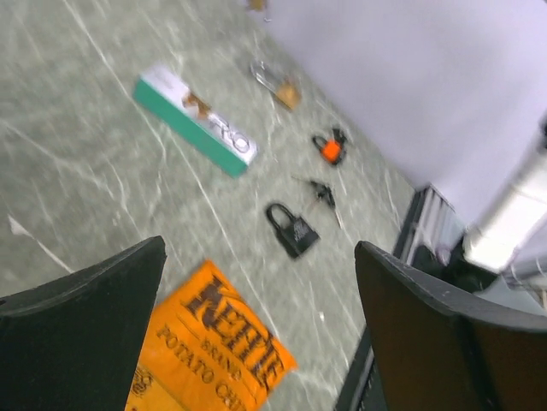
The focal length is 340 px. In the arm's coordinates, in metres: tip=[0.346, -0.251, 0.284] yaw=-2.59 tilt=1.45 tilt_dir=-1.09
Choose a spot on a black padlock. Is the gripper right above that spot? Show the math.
Black padlock: at (297, 235)
Spot straight below the gripper: (140, 339)
Error right in the picture ≈ 0.183 m
Error up in the picture ≈ 0.158 m
Picture right, in the arm's axes = (cos(yaw), sin(yaw)) = (cos(-2.59), sin(-2.59)) = (-0.852, -0.524)
Picture up, in the arm's axes = (-sin(yaw), cos(yaw)) = (0.524, -0.852)
Move = error right · picture right + error up · picture up = 0.183 · (-0.852, -0.524) + 0.158 · (0.524, -0.852) = (-0.073, -0.231) m
Goal = tip + move = (0.346, -0.251) + (-0.073, -0.231) = (0.273, -0.482) m
Distance to move = √((-0.073)² + (-0.231)²) = 0.242 m
Lined up (within 0.02 m)? 0.242 ≥ 0.02, so no
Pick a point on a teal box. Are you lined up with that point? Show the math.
Teal box: at (160, 92)
Spot straight below the gripper: (140, 339)
Error right in the picture ≈ -0.049 m (measured in the arm's xy plane; from this camera angle, the point appears right of the landing spot)
Error up in the picture ≈ 0.302 m
Picture right, in the arm's axes = (cos(yaw), sin(yaw)) = (cos(-2.59), sin(-2.59)) = (-0.852, -0.524)
Picture up, in the arm's axes = (-sin(yaw), cos(yaw)) = (0.524, -0.852)
Move = error right · picture right + error up · picture up = -0.049 · (-0.852, -0.524) + 0.302 · (0.524, -0.852) = (0.200, -0.232) m
Goal = tip + move = (0.346, -0.251) + (0.200, -0.232) = (0.546, -0.483) m
Distance to move = √(0.200² + (-0.232)²) = 0.306 m
Lined up (within 0.02 m)? 0.306 ≥ 0.02, so no
